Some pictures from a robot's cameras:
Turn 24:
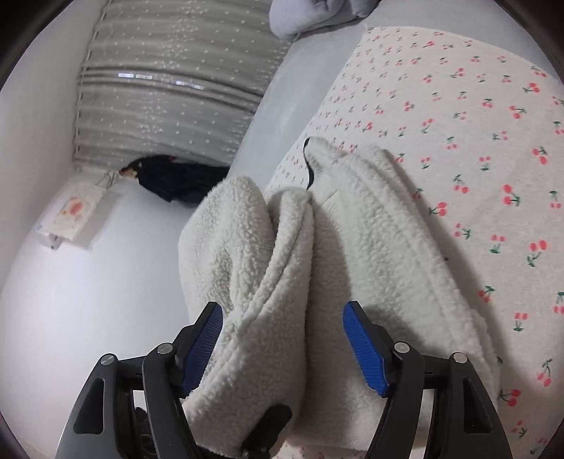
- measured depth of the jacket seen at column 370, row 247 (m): 0.138
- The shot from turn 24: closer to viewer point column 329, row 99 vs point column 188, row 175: point column 329, row 99
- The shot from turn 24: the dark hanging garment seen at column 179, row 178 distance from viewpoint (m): 1.987
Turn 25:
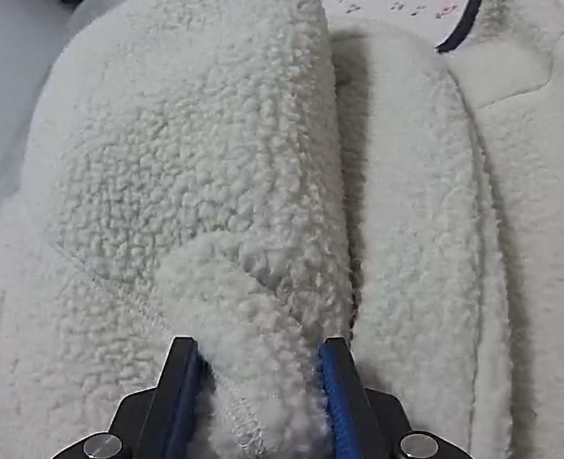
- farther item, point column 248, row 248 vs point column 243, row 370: point column 248, row 248
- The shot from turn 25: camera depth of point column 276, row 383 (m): 0.098
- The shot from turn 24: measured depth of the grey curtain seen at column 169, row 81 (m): 1.427
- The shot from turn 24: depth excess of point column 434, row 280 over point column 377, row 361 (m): 0.028
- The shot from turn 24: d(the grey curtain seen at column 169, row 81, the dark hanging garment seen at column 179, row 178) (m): 1.053
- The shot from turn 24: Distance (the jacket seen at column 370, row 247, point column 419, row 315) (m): 0.056
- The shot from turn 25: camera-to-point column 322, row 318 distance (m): 0.121
